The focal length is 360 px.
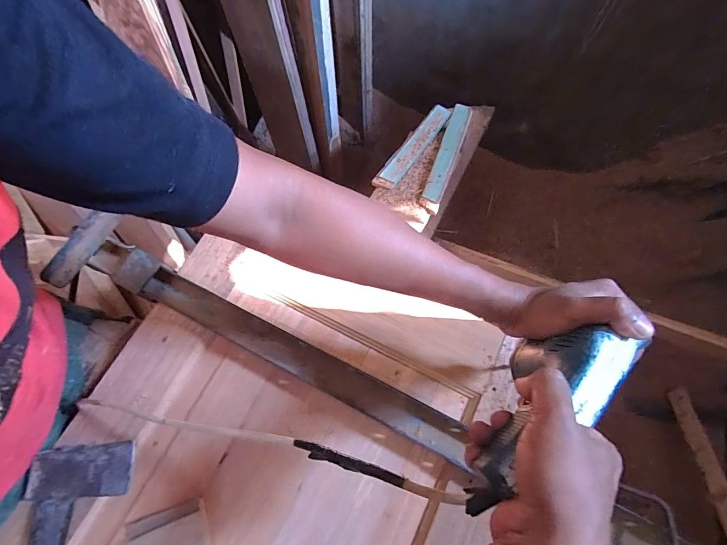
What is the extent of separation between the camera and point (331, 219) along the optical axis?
0.974ft

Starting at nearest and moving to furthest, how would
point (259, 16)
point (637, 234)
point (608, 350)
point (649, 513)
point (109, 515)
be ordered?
point (608, 350)
point (649, 513)
point (109, 515)
point (259, 16)
point (637, 234)

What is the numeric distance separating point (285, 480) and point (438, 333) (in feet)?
0.97

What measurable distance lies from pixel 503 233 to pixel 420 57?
93.1 cm

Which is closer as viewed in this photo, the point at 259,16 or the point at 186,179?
the point at 186,179

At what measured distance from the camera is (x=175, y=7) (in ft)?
2.74

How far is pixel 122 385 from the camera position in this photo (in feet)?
1.75

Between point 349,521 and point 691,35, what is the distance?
4.932 feet

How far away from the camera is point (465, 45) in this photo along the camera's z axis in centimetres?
118.6

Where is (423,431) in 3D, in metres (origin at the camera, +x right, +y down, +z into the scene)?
(0.082, 0.220, 0.502)

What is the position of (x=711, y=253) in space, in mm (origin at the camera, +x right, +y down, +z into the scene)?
(1253, -71, 1312)

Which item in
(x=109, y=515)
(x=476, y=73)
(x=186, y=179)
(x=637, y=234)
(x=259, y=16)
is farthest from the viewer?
(x=637, y=234)

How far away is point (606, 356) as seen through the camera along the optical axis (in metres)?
0.27

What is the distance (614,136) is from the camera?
139.1 centimetres

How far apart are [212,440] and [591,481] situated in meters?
0.47

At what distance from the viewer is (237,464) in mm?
502

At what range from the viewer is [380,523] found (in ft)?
1.56

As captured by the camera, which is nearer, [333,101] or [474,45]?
[333,101]

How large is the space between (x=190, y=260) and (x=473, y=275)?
46.6 cm

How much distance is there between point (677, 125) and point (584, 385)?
1484mm

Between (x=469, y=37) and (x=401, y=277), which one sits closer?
(x=401, y=277)

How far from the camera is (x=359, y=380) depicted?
1.675 feet

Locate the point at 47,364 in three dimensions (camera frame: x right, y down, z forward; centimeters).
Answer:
(-39.4, 11.5, 45.3)
